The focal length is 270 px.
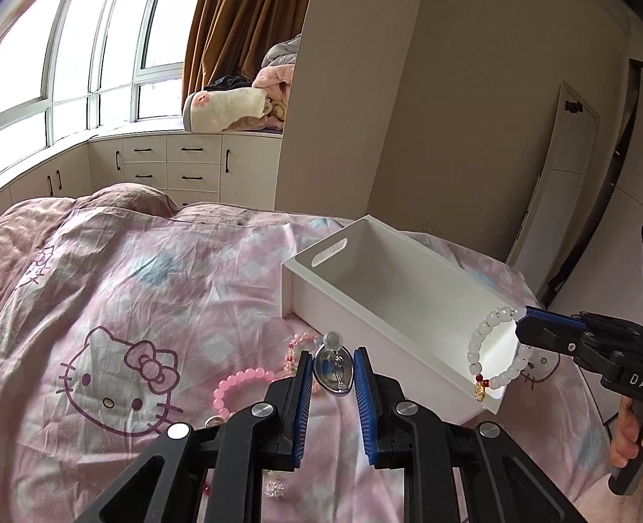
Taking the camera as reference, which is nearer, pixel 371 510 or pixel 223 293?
pixel 371 510

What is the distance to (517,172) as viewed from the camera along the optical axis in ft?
3.385

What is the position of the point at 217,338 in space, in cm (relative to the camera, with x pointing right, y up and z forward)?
(-13.3, -9.5, 32.2)

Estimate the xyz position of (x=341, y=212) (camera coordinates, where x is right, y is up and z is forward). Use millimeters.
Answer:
(83, 207, 1129)

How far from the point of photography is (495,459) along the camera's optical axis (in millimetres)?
45

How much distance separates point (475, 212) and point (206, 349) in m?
1.307

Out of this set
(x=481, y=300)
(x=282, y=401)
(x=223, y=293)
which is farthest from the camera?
(x=223, y=293)

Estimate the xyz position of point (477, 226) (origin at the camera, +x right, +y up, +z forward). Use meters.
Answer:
(0.786, 0.196, 1.224)

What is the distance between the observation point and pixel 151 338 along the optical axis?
11.31 inches

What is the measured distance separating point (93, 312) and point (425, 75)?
1229 millimetres

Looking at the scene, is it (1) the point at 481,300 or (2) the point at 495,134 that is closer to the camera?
(1) the point at 481,300

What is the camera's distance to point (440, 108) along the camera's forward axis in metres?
0.926

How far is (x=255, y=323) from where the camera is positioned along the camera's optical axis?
35.5 centimetres

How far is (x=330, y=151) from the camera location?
98.6 cm

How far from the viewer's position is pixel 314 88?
2.780 ft

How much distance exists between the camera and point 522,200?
1.104 m

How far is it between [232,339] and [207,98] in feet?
4.367

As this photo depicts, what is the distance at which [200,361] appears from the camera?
0.948ft

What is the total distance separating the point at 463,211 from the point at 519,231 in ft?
1.171

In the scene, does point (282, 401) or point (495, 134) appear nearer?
point (282, 401)

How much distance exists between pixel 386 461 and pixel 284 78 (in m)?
1.457

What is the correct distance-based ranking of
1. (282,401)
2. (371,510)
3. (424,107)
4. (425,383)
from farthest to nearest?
(424,107) → (425,383) → (371,510) → (282,401)

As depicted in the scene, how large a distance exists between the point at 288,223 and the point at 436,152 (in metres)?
0.835
